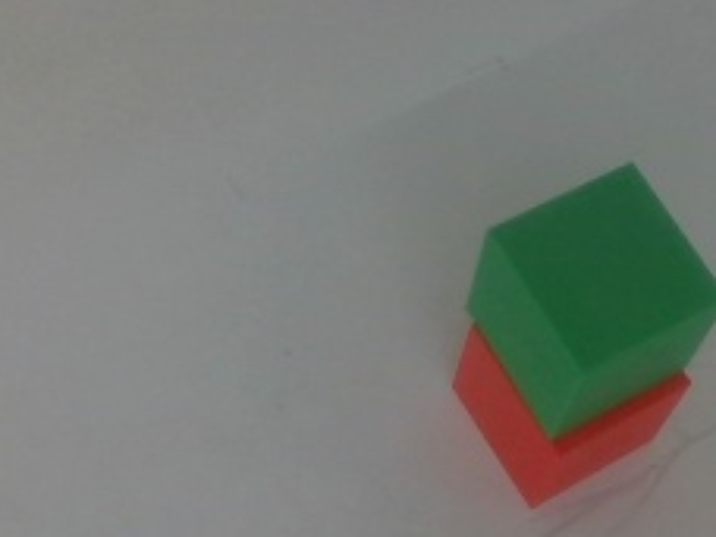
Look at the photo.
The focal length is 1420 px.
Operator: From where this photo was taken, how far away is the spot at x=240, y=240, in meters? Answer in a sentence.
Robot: Looking through the camera, the spot at x=240, y=240 is about 0.516 meters away.
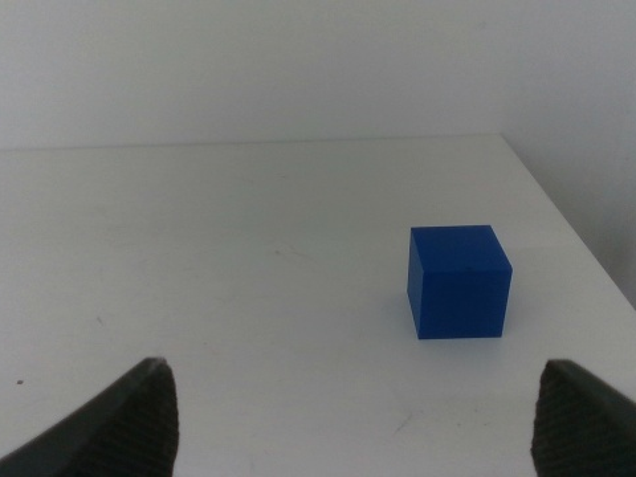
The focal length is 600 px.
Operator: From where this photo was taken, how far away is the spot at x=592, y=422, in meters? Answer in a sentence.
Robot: Looking through the camera, the spot at x=592, y=422 is about 0.095 meters away.
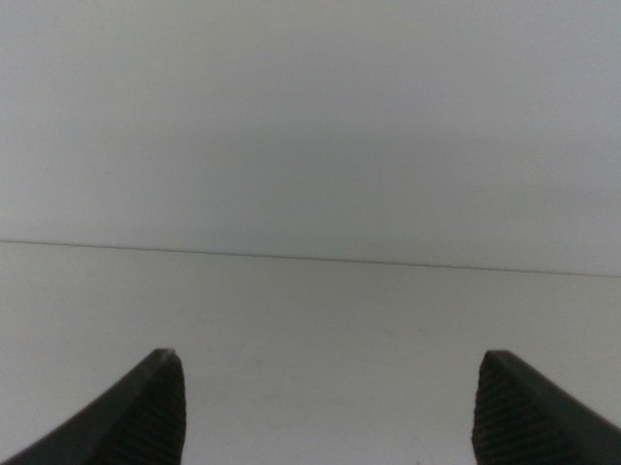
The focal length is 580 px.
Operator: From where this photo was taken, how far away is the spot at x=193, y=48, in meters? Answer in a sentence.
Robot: Looking through the camera, the spot at x=193, y=48 is about 0.525 meters away.
